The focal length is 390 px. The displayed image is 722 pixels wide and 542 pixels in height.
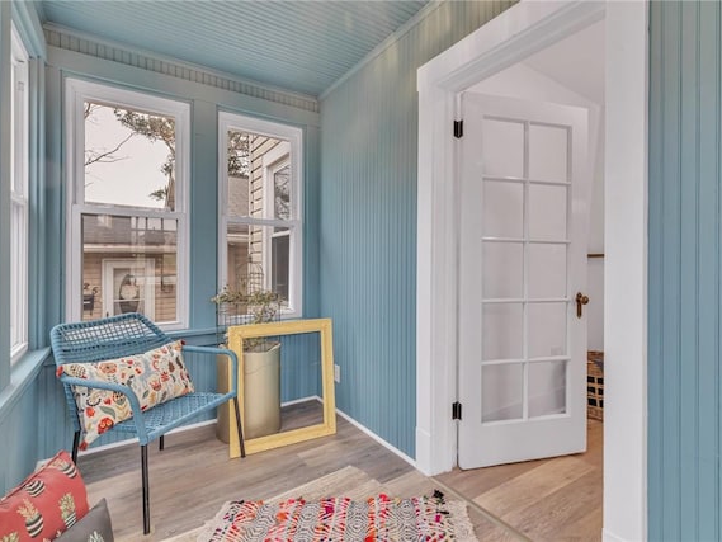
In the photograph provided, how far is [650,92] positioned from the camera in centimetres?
117

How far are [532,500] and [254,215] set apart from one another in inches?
97.5

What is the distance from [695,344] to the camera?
110 cm

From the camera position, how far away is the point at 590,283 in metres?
3.22

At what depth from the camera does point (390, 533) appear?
1592 millimetres

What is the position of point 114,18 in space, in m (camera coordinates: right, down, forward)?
(-1.32, -1.36, 2.17)

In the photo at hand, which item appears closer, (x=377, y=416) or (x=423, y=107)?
(x=423, y=107)

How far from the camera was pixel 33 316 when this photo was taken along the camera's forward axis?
215 centimetres

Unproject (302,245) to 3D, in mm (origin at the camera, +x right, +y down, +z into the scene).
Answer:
(-454, -200, 3106)

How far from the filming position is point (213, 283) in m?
2.76

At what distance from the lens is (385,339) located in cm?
241

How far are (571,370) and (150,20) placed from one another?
300 cm

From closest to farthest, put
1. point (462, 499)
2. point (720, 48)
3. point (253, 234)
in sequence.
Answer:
point (720, 48)
point (462, 499)
point (253, 234)

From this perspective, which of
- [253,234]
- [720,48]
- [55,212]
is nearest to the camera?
[720,48]

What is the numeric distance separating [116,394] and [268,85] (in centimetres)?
224

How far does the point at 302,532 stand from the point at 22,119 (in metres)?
2.40

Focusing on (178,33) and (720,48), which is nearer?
(720,48)

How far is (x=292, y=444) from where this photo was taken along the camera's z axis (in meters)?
2.41

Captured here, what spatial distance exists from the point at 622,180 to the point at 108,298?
9.05 ft

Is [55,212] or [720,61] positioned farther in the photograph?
[55,212]

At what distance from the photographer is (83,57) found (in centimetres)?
233

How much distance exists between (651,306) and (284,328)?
2.00 metres

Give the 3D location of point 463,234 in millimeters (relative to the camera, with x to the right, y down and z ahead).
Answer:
(536, -191, 2013)
